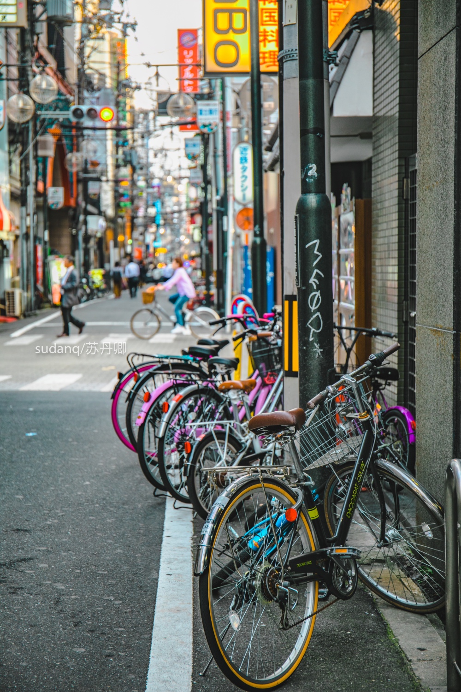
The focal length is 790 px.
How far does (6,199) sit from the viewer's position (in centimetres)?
2728

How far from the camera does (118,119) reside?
53.9 m

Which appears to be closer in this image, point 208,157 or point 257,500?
point 257,500

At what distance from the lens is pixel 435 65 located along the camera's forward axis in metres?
4.29

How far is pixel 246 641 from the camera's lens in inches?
145

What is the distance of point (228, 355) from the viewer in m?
16.0

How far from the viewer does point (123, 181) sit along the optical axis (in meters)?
58.2

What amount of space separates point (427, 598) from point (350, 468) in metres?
0.81

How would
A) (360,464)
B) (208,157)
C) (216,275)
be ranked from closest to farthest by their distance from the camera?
1. (360,464)
2. (216,275)
3. (208,157)

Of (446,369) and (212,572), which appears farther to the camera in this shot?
(446,369)

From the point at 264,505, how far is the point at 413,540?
1125mm

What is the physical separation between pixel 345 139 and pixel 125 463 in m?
4.89

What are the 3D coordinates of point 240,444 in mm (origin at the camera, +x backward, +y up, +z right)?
(-5742, -713, 75)

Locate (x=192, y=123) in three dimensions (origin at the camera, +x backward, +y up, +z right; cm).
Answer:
(-2556, 716, -122)

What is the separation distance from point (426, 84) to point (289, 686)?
321 cm

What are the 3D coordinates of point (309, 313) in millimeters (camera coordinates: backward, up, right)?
(-4762, 193, 474)

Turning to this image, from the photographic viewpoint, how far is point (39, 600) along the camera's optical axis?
175 inches

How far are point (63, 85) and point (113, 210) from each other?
34187 mm

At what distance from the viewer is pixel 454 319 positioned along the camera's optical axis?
158 inches

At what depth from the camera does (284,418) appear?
366 cm

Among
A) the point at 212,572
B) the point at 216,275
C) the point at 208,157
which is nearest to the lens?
the point at 212,572

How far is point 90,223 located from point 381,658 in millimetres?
46492

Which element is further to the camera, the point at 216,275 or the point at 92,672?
the point at 216,275
